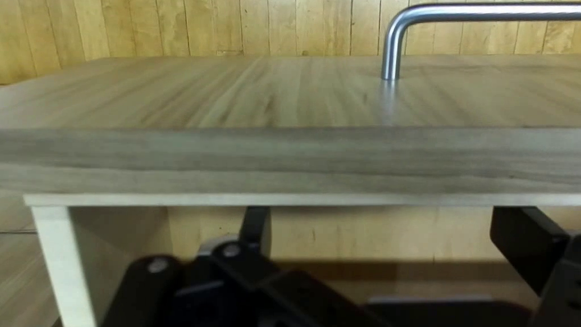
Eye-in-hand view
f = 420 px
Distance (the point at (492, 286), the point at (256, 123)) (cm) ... 20
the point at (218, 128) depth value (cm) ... 12
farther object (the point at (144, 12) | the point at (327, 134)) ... point at (144, 12)
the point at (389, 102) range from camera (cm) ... 14
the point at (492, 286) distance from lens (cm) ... 25
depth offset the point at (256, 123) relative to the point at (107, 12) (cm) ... -79
